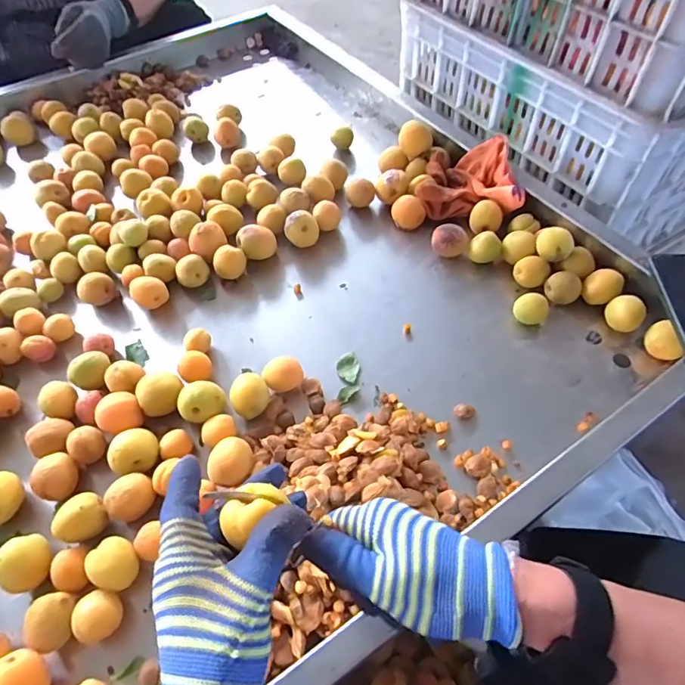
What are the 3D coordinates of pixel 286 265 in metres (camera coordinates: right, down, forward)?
(-0.079, -0.110, 0.680)

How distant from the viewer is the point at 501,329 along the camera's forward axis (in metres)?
0.577

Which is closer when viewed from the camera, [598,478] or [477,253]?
[477,253]

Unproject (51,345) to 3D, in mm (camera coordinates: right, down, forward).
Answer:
(-345, 3, 567)

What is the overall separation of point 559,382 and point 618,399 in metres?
0.061

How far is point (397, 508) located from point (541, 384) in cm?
29.7

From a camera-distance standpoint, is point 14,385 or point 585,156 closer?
point 14,385

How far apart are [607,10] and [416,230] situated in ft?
1.085

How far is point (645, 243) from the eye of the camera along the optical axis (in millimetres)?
766

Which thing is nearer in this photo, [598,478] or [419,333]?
[419,333]

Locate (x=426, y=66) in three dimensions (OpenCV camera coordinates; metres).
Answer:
(0.145, -0.480, 0.834)

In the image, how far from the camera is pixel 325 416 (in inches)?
19.81

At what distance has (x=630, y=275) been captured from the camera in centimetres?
56.9

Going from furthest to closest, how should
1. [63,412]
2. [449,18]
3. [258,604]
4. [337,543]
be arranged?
1. [449,18]
2. [63,412]
3. [337,543]
4. [258,604]

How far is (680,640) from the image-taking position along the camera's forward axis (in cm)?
26.3

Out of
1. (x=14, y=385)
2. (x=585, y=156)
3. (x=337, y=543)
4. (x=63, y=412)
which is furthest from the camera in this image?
(x=585, y=156)

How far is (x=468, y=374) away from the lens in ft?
1.798

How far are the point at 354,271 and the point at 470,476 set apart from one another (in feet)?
1.030

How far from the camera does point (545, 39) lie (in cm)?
63.5

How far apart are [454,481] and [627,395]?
8.50 inches

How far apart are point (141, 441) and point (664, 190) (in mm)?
762

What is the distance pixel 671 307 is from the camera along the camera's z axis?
20.10 inches

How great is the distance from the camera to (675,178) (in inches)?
26.95
